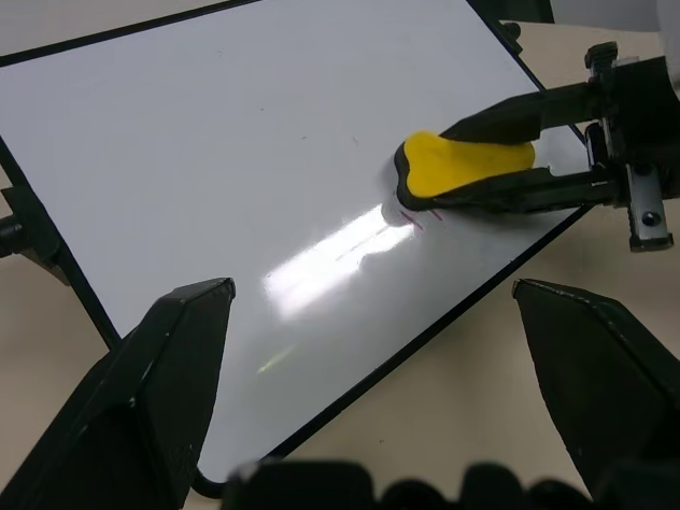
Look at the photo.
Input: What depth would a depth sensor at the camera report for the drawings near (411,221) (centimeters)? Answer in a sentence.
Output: Its depth is about 20.8 centimetres.
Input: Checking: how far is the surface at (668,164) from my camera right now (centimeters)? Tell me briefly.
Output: Roughly 17.0 centimetres from the viewpoint.
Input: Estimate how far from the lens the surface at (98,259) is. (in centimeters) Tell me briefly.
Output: Depth: 15.5 centimetres.
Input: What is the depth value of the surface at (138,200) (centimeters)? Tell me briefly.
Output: Somewhere near 16.8 centimetres.
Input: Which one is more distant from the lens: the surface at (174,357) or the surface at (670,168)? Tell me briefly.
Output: The surface at (670,168).
